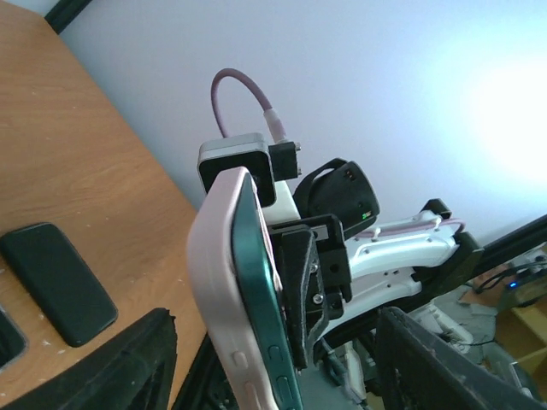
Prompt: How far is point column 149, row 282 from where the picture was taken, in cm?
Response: 53.1 centimetres

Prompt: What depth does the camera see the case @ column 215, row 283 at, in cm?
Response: 8.8 centimetres

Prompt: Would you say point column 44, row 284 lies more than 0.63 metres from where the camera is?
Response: no

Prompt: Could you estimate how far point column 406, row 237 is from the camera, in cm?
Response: 40.4 centimetres

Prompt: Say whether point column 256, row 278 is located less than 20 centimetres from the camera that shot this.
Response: yes

